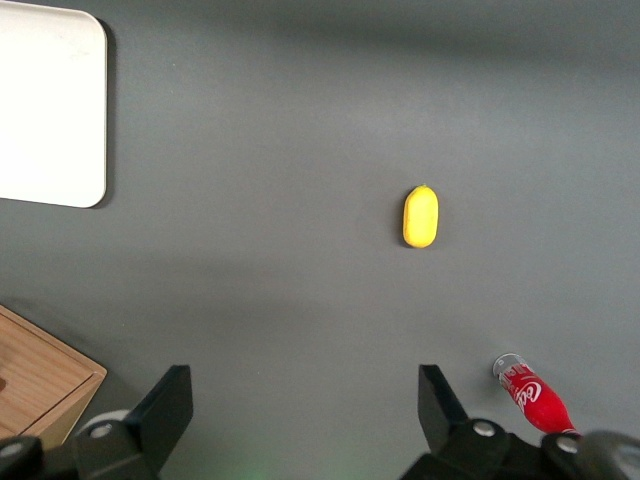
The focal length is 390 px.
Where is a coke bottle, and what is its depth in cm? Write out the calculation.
Position in the image: (530, 395)
Edges: (519, 407), (548, 386)
Apparent size = √((548 − 519)² + (407 − 386)²) = 36 px
Actual size ≈ 4.8 cm
Distance = focal length × actual size ÷ apparent size = 390 × 4.8 ÷ 36 = 52.0 cm
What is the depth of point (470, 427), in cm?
9.6
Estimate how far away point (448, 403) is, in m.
0.109
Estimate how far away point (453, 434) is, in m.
0.095
